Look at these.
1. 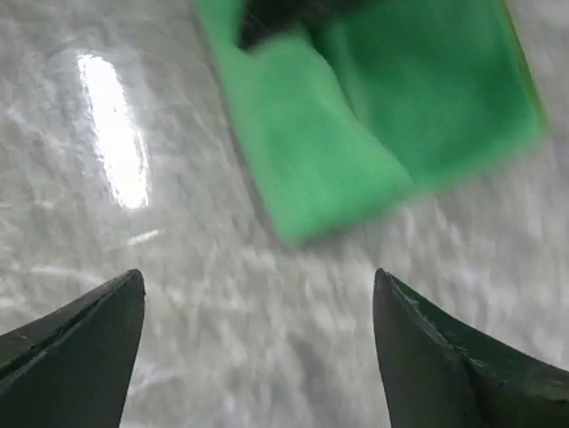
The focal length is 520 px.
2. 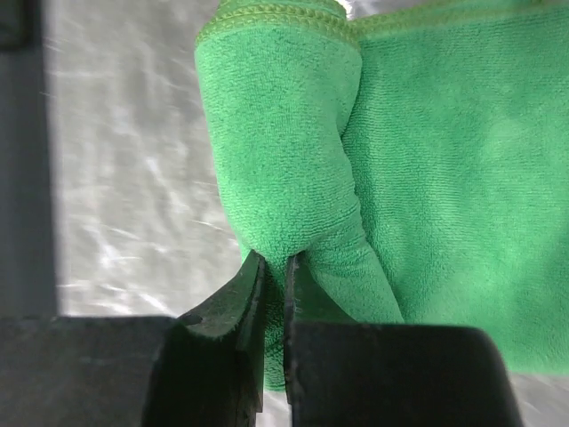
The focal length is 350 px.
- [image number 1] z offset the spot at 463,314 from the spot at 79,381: 7 inches
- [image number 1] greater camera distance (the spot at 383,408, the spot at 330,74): the spot at 383,408
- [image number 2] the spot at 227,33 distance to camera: 5 inches
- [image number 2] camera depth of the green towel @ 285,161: 5 inches
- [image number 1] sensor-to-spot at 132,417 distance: 11 inches
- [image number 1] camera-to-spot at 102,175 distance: 11 inches
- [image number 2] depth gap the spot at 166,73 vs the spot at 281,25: 3 inches
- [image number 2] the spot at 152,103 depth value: 8 inches
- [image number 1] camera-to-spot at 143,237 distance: 11 inches
